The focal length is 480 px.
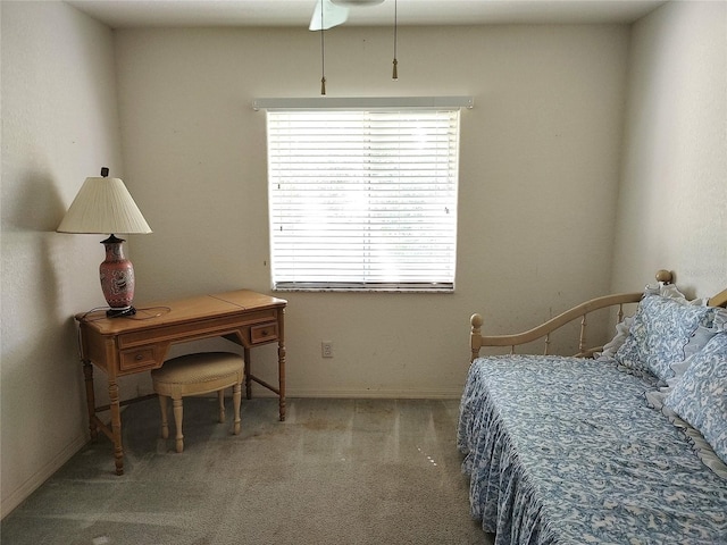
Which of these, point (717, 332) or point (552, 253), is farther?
point (552, 253)

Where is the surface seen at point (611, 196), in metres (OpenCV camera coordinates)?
(1.55, -0.47, 3.00)

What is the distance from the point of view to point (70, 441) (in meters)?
2.53

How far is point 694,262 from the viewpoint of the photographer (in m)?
2.29

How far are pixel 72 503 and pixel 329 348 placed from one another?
5.26ft

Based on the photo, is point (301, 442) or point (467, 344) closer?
point (301, 442)

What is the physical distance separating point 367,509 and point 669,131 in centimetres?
240

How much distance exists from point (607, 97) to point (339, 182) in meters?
1.71

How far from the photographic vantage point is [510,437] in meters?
1.72

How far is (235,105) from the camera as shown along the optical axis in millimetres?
2973

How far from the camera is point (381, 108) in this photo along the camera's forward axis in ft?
9.61

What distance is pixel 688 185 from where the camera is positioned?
2328 mm

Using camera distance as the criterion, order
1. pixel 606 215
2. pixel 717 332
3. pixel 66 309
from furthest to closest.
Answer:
pixel 606 215, pixel 66 309, pixel 717 332

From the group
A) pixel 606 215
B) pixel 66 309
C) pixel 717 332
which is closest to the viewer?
pixel 717 332

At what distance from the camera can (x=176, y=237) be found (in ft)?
10.2

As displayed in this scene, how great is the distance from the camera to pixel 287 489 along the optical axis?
7.36 ft

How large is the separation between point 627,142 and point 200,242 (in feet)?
8.95

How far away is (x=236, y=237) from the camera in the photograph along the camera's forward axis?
311 centimetres

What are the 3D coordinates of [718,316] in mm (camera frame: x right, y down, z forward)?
(1417, 175, 1910)

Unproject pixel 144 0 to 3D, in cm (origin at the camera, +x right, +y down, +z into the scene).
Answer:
(-113, -141, 248)

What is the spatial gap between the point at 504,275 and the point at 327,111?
5.02 feet

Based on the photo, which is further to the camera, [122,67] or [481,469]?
[122,67]

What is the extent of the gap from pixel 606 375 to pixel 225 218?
2352 millimetres
